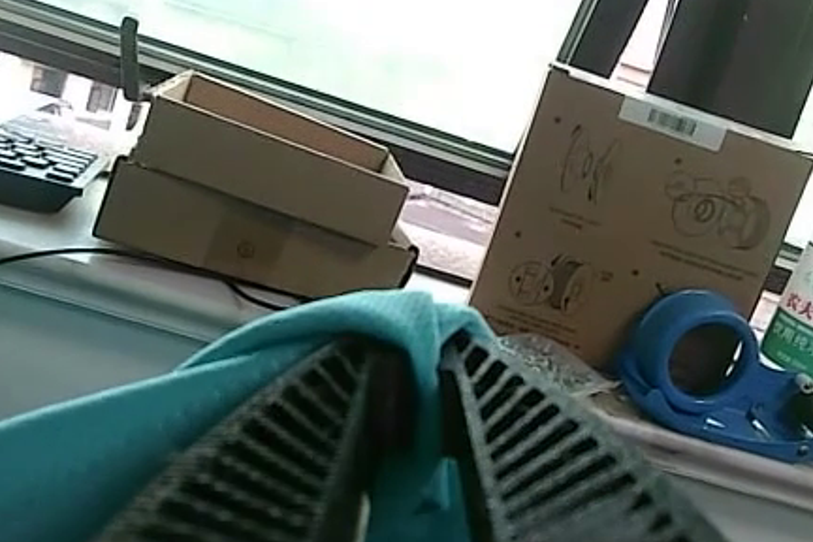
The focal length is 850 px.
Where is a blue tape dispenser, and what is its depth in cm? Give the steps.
Location: (753, 407)
Opposite edges: (643, 317), (799, 461)
Size in pixels = √((799 − 643)² + (461 − 317)²) = 212 px
Real size ≈ 14.9 cm
Distance = focal length × real size ÷ size in pixels = 850 × 14.9 ÷ 212 = 59.7 cm
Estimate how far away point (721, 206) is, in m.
0.604
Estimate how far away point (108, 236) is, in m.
0.559
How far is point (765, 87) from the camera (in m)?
0.827
